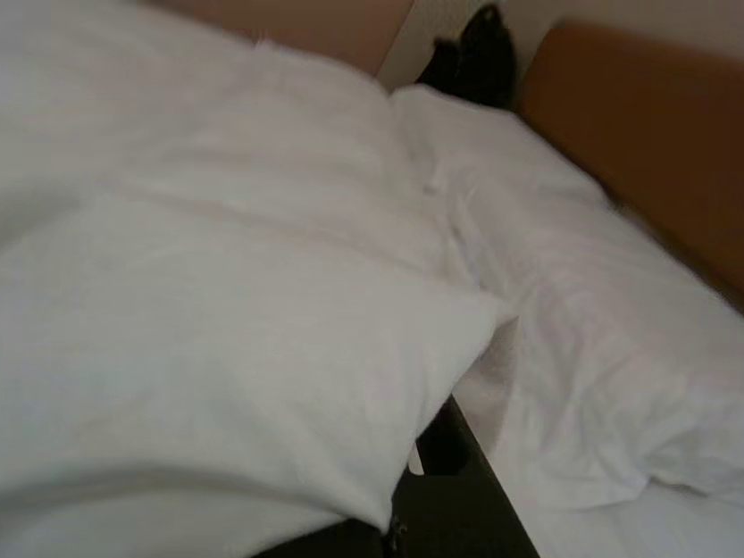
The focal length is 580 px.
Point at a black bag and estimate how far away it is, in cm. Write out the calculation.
Position in the image: (473, 53)
Edges: (438, 38), (517, 64)
Size in the image = √((517 − 438)² + (64 − 38)²) = 83 px
True size ≈ 27.7 cm
Depth = focal length × true size ÷ size in the image = 580 × 27.7 ÷ 83 = 193.6 cm
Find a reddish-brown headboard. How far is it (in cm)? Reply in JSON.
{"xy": [727, 169], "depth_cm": 93.0}
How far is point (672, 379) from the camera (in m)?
0.569
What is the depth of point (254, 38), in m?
2.349
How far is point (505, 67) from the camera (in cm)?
190.7
